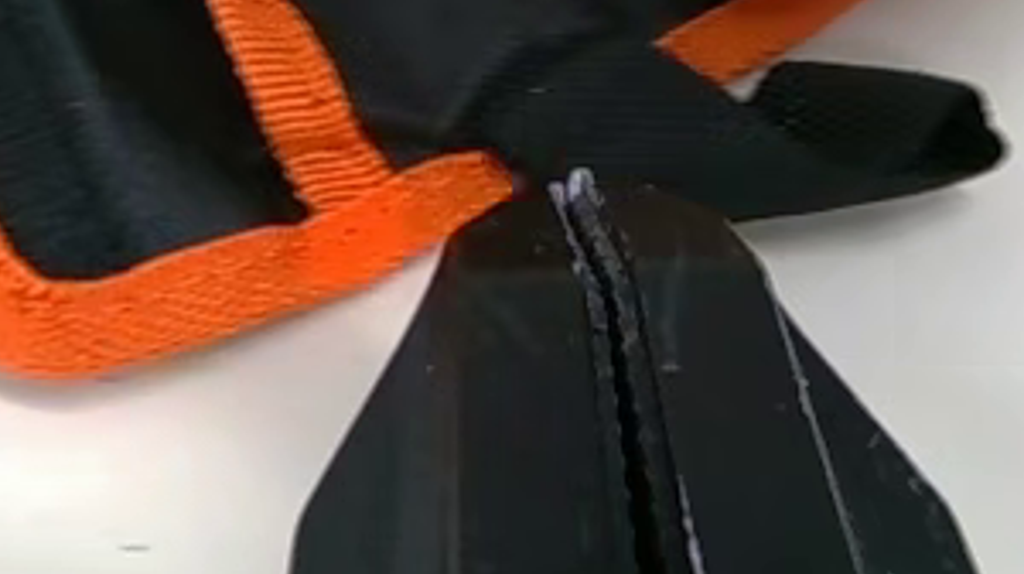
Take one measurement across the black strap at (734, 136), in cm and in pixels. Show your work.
Actual span ~ 5.8 cm
Endpoints: (483, 109), (999, 165)
Span in pixels = sqrt((999 - 483)**2 + (165 - 109)**2) = 519 px
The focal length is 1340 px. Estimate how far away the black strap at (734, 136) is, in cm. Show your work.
Distance from the camera = focal length * actual span / span in pixels = 1340 * 5.8 / 519 = 15.0 cm
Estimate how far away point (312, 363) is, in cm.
13.7
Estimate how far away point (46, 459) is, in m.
0.132
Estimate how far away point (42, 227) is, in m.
0.141
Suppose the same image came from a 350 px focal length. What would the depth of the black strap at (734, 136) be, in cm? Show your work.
Distance from the camera = focal length * actual span / span in pixels = 350 * 5.8 / 519 = 3.9 cm
